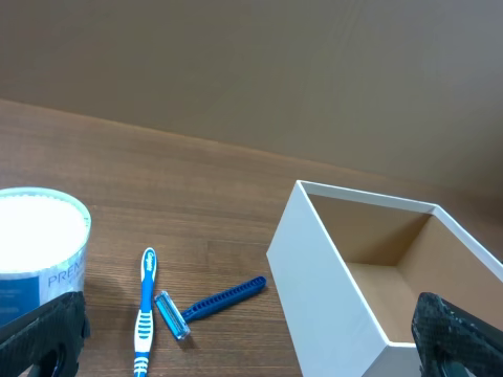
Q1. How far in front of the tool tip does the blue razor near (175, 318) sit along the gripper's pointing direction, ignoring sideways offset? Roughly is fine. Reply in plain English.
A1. In the gripper's forward direction, the gap from the tips to the blue razor near (175, 318) measures 5 inches.

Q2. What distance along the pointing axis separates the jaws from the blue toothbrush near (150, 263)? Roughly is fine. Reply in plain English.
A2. The approach-axis offset between the TCP and the blue toothbrush near (150, 263) is 7 inches.

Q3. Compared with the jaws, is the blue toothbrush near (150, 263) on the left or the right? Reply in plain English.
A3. Relative to the end effector, the blue toothbrush near (150, 263) falls on the left.

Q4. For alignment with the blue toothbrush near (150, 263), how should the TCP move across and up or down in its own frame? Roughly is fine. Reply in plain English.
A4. The sideways and vertical offset from the gripper's axis to the blue toothbrush near (150, 263) is 4 inches to the left and 5 inches down.

